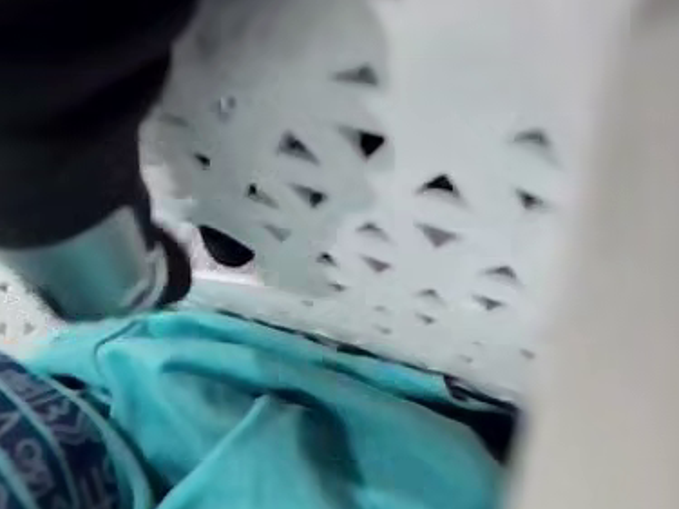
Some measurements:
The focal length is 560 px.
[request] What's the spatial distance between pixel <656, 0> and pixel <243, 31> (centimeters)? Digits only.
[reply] 5.0
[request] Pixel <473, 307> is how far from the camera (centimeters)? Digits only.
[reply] 10.1
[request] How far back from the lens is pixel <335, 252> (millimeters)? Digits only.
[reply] 105
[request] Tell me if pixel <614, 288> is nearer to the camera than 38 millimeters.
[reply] No.
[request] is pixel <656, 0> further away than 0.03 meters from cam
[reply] Yes.
